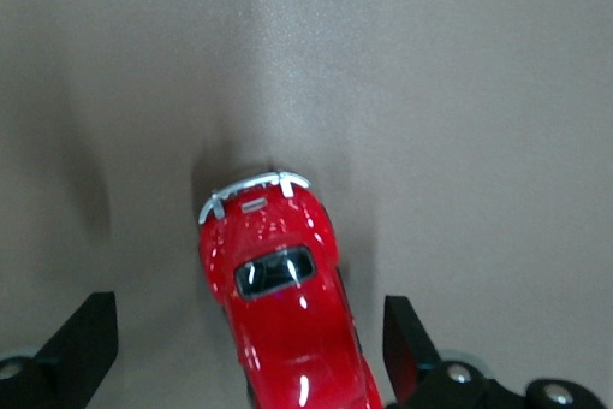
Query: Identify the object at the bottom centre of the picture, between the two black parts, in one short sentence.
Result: It is a red toy car.
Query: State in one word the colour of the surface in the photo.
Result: Grey
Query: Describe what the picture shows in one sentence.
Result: A shiny red toy car with a silver bumper sits on a plain grey surface between the black fingers of a gripper.
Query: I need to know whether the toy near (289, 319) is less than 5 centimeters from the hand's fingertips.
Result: Yes
